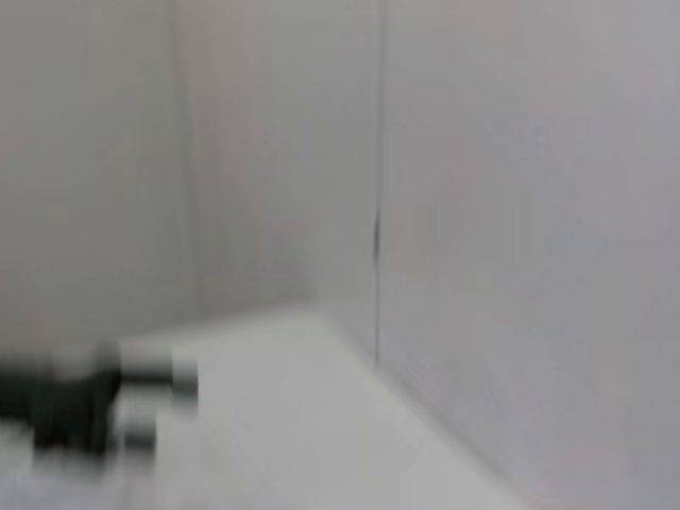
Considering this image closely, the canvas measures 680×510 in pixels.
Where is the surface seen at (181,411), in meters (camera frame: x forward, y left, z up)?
(0.686, 0.176, -0.165)

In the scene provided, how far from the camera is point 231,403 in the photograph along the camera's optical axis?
2.292 ft

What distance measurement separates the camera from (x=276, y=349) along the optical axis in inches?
31.62

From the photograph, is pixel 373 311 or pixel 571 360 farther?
pixel 373 311

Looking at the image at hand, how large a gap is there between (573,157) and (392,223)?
0.761ft

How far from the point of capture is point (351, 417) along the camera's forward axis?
0.667 m

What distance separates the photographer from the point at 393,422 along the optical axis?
65.4 cm

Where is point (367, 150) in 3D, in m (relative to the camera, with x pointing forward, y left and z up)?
(0.650, -0.020, 0.108)

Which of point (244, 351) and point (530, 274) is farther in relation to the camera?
point (244, 351)

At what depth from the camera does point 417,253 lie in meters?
0.604

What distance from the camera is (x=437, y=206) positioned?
567mm

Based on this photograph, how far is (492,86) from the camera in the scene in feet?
1.586

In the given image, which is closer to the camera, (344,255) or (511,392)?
(511,392)

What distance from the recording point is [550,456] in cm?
49.1

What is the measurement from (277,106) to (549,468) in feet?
1.741

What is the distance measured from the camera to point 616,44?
0.387 m

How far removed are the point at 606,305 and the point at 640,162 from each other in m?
0.097

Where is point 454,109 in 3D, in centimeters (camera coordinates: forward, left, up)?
(52.5, -8.7, 11.9)

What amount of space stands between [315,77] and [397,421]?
383 mm

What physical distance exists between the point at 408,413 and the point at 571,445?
0.695 feet

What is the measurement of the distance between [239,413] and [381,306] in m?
0.188
